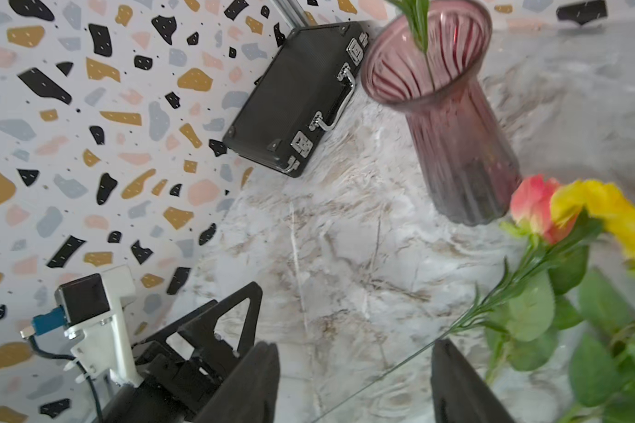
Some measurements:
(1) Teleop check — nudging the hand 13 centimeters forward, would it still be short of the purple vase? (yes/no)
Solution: Yes.
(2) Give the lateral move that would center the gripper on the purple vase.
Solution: Right: 9.3 centimeters.
